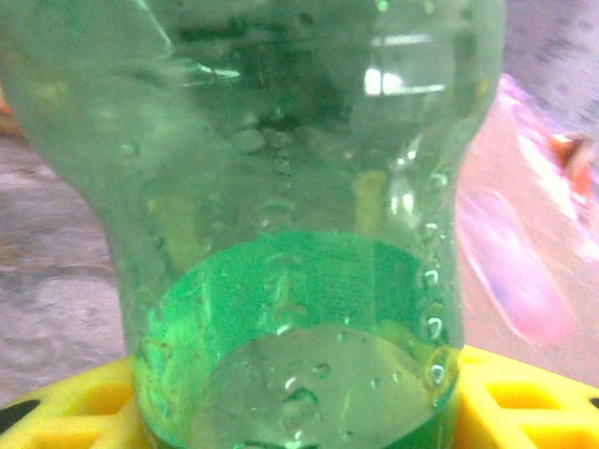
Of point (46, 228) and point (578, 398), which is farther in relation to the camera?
point (46, 228)

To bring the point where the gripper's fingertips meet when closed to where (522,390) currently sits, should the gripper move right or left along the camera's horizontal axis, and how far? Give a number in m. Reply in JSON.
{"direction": "right", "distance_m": 0.040}

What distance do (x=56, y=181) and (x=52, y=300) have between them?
0.362 ft

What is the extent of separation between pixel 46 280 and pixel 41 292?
0.034ft

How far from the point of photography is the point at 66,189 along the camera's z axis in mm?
327

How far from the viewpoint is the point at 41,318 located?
0.269 metres

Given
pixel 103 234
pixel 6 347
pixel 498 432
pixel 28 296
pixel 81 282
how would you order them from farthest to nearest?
pixel 103 234, pixel 81 282, pixel 28 296, pixel 6 347, pixel 498 432

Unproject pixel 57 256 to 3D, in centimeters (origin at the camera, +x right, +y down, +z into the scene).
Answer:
(-20.1, 2.6, 29.6)

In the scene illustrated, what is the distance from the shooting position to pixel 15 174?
30.4 cm

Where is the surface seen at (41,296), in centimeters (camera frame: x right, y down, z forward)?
(-20.0, 5.4, 27.6)

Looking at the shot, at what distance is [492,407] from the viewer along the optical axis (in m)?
0.061

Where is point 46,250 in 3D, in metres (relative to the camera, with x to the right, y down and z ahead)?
(-0.208, 0.020, 0.293)

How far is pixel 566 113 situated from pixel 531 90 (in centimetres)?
6.5

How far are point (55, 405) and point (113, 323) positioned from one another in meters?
0.269

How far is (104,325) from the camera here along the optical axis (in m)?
0.295

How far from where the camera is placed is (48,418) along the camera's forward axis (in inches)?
2.33

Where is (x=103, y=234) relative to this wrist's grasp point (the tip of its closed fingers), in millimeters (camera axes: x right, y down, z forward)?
(-182, -27, 236)

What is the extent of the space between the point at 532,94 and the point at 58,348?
0.705 m

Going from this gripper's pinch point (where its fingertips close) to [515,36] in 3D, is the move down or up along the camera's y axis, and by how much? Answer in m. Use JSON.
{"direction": "up", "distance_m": 0.338}

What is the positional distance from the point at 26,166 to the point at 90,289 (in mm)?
122

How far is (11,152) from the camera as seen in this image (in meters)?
0.311

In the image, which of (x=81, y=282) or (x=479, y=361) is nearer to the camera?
(x=479, y=361)

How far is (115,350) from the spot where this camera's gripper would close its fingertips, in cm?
25.9

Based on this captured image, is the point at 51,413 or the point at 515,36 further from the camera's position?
the point at 515,36

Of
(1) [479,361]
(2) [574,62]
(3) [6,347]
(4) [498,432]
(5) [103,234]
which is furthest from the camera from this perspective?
(2) [574,62]

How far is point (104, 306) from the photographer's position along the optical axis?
302mm

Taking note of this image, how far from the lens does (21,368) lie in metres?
0.248
